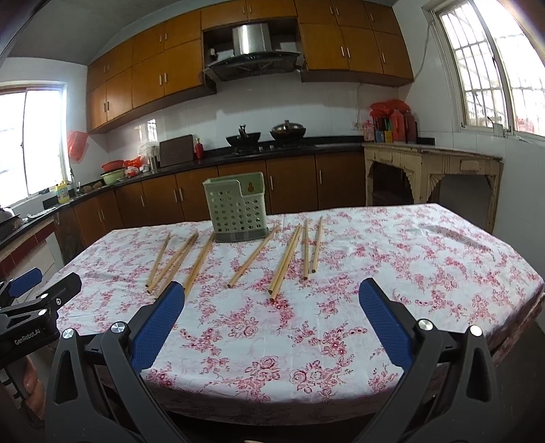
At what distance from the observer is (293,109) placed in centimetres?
190.3

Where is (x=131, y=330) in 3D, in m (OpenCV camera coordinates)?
(-0.059, 0.046, 0.065)

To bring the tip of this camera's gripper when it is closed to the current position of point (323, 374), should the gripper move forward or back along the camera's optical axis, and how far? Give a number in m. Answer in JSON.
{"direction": "forward", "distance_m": 0.037}

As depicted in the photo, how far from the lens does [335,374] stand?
0.163m

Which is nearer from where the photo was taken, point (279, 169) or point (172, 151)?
point (279, 169)

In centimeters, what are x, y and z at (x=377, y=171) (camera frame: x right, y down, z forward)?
(82.7, -39.3, 147.5)

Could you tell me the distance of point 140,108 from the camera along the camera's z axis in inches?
63.36

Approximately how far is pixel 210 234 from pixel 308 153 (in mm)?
1207

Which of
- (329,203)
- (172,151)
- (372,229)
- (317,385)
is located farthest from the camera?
(172,151)

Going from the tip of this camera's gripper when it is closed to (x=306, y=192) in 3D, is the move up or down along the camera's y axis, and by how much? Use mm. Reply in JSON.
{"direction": "up", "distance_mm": 266}

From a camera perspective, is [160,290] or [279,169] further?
[279,169]

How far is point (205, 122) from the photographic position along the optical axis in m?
1.960

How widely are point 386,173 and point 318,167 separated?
578 millimetres

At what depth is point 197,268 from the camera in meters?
0.377

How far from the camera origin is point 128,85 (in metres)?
1.446

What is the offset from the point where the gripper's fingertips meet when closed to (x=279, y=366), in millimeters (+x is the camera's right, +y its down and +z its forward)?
(7, 116, 54)

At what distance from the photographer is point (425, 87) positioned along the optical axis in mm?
1266

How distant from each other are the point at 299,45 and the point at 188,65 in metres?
1.048

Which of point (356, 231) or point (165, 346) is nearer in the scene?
point (165, 346)

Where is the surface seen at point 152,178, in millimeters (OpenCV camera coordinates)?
(-1047, -374, 1598)

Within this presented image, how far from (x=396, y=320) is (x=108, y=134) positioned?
10.379ft

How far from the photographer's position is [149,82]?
1457mm

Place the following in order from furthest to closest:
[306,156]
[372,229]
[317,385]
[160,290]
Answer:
[306,156] > [372,229] > [160,290] > [317,385]

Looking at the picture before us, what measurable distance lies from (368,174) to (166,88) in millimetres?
1937

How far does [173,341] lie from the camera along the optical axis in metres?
0.217

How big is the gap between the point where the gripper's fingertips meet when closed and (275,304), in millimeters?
169

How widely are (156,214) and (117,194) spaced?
20.47 inches
